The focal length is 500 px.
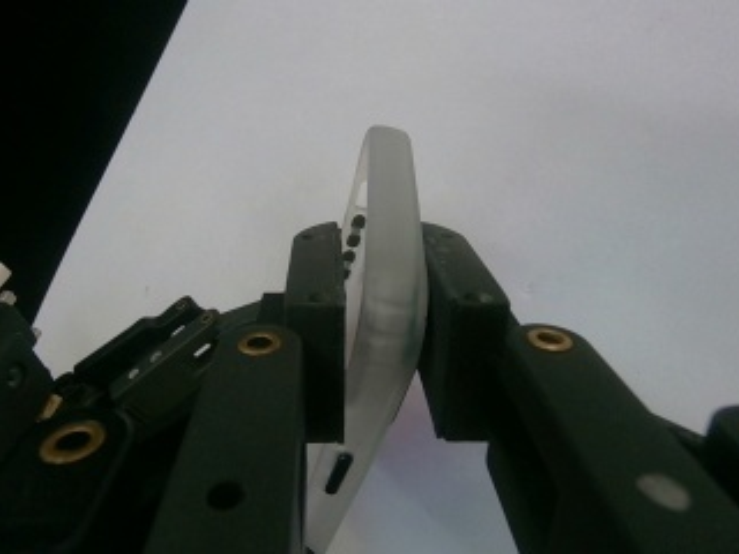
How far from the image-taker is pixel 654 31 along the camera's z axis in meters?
0.205

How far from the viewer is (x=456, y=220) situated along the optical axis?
23.4 centimetres

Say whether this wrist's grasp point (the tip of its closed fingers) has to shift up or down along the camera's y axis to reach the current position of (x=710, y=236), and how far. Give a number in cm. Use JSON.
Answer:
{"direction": "up", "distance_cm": 2.0}

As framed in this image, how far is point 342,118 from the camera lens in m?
0.294

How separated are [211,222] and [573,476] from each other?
1.056 ft

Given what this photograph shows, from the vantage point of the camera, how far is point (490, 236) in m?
0.223

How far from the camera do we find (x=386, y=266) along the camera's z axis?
91 millimetres

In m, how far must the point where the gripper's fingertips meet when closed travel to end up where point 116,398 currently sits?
0.115

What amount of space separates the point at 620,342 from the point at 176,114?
1.214 feet

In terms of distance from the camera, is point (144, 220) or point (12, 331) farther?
point (144, 220)

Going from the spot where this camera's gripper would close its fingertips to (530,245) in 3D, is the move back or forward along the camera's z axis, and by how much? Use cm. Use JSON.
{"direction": "forward", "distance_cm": 9.9}

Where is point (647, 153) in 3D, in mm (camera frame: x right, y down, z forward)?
(104, -47, 195)

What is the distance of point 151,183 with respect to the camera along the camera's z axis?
1.315ft

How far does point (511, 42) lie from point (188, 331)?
0.197 m

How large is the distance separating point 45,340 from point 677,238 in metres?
0.483

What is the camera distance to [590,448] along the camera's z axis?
0.055 m

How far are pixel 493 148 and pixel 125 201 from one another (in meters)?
0.322

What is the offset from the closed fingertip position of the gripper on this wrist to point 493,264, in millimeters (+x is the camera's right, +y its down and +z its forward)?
(51, -12, 106)

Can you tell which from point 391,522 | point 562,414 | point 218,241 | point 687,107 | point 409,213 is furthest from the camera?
point 218,241

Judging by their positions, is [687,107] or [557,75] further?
[557,75]

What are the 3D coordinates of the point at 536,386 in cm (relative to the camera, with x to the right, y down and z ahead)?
(2.1, 1.4, 6.5)

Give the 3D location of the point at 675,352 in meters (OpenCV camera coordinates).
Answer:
(0.102, 0.025, 0.174)

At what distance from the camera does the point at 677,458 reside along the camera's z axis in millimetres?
53

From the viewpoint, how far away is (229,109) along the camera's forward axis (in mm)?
365

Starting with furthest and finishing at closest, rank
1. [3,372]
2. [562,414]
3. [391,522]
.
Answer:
[391,522], [3,372], [562,414]

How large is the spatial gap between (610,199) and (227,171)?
247 mm

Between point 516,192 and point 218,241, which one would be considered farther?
point 218,241
